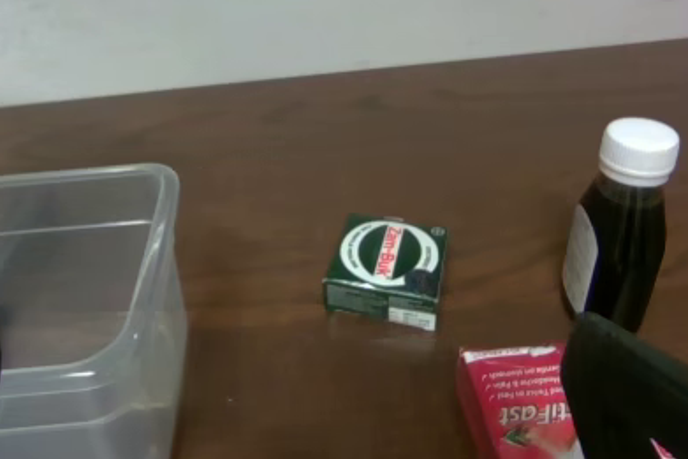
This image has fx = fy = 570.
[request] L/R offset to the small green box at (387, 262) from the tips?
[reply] right 5.9cm
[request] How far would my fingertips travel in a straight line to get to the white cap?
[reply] 22.1cm
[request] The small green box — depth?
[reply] 32.1cm
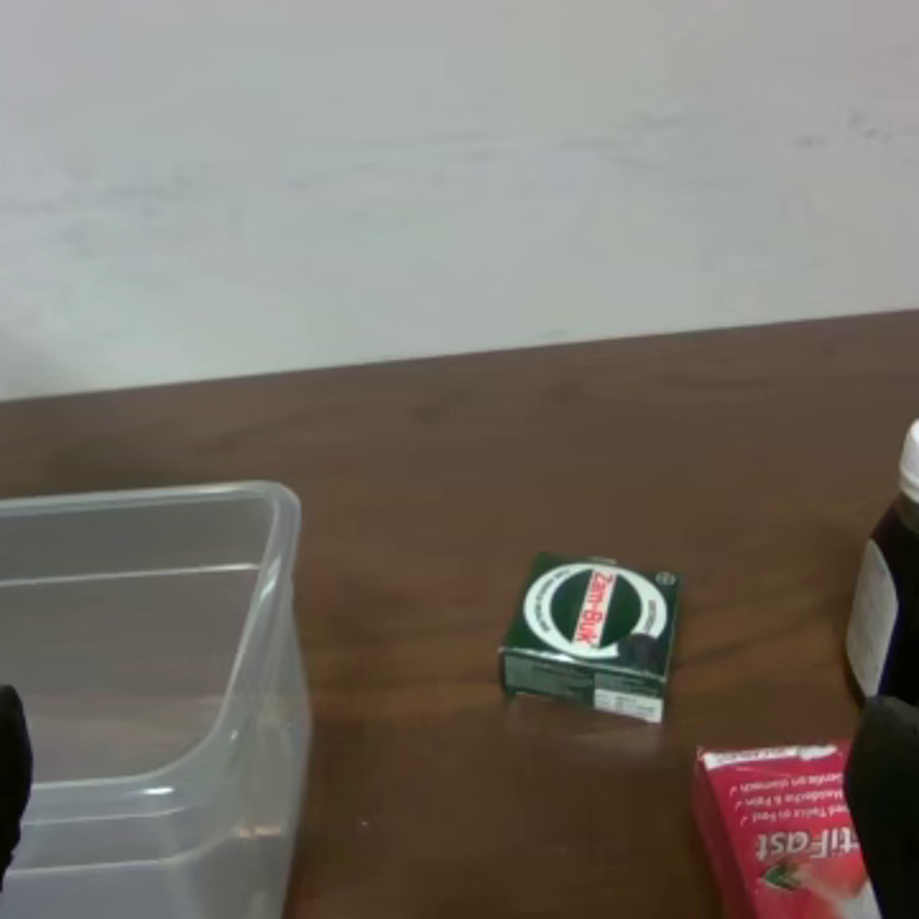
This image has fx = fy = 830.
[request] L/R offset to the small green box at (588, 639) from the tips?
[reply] right 5.6cm
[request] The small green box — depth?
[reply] 31.5cm
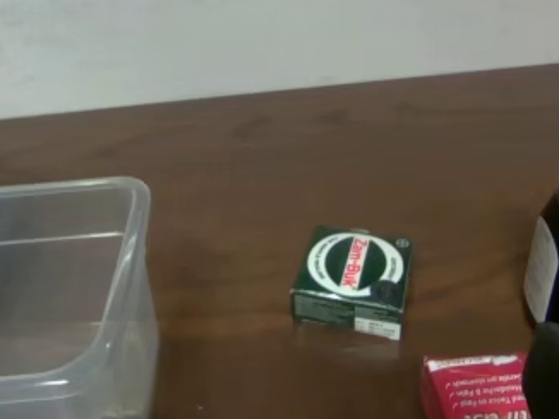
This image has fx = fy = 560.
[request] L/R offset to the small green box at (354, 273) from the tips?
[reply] right 5.9cm
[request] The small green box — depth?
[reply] 32.1cm
